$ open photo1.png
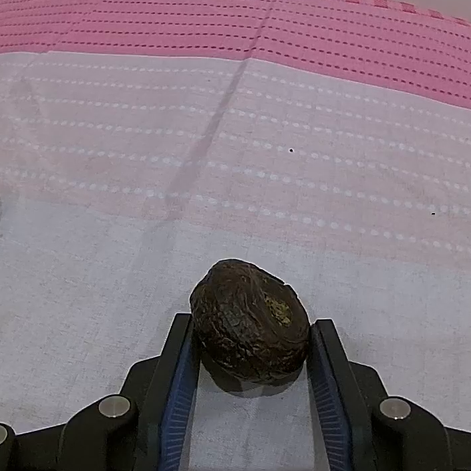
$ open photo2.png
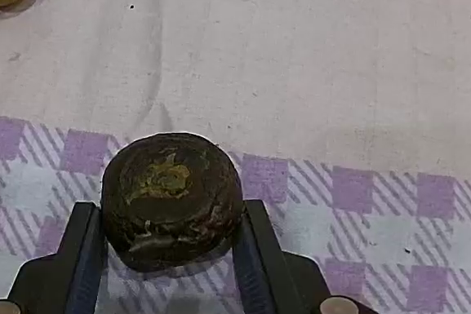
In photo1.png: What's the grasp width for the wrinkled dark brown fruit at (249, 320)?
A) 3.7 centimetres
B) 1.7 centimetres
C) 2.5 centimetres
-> A
